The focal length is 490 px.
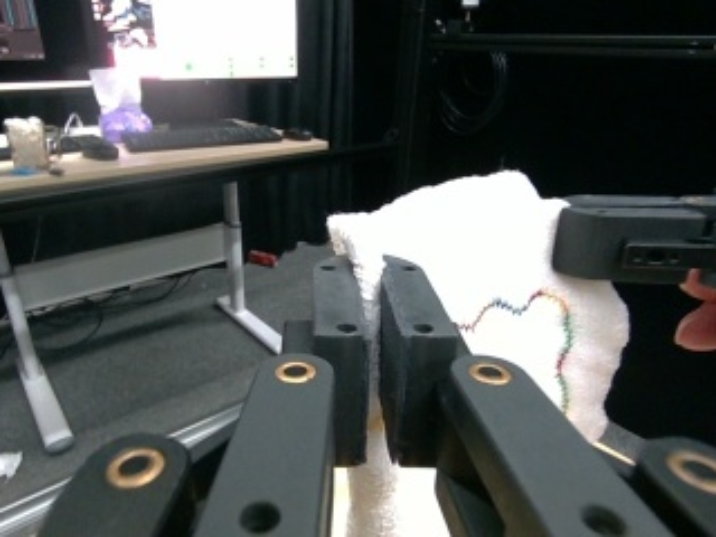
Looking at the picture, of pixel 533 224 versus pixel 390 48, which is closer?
pixel 533 224

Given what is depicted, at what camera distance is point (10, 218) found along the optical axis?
0.813m

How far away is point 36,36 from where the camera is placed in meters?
1.227

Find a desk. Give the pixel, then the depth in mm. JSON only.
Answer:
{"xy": [112, 168], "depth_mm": 1052}

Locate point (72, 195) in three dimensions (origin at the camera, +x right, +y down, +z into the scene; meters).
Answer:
(-0.550, -0.140, 0.885)

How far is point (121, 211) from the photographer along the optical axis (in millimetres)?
1888

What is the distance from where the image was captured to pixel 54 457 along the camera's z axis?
3.989 ft

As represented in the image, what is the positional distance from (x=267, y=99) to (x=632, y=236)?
220.4cm

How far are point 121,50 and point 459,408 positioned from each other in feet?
5.050

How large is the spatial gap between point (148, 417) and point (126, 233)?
87.6cm

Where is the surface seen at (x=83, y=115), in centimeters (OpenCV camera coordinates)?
(-87.4, -49.0, 146.4)

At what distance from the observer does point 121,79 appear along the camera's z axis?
1.289 metres

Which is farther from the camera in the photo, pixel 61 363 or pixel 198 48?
pixel 61 363

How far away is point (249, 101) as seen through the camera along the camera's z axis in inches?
83.17

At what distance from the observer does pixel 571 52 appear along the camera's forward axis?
108.5 centimetres

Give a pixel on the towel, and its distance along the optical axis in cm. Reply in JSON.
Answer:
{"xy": [493, 256], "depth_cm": 17.1}

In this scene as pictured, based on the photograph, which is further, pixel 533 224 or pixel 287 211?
pixel 287 211

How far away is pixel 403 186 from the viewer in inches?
58.80

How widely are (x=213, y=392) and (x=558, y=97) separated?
1282 mm
